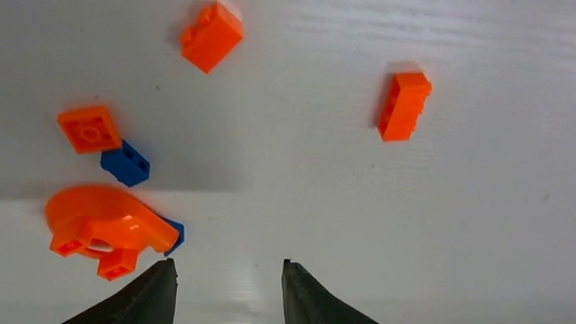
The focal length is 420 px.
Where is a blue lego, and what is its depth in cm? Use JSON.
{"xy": [124, 162], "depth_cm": 14.9}
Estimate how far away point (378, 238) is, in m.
0.219
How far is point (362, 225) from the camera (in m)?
0.207
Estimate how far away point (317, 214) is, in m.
0.197
